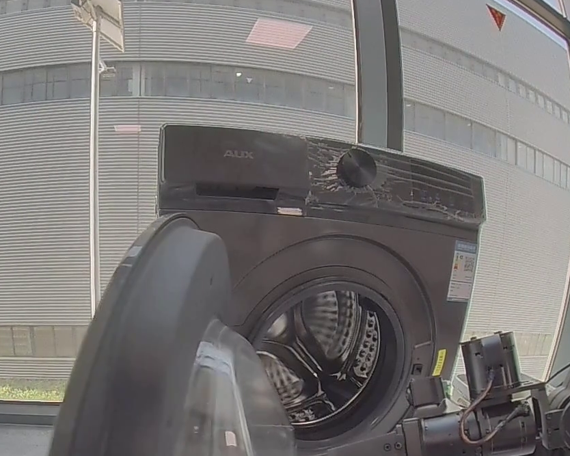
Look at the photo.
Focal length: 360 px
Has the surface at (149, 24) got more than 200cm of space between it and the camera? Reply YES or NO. NO.
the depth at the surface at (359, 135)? 132.6cm.
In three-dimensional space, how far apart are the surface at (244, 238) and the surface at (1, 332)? 99.8cm.
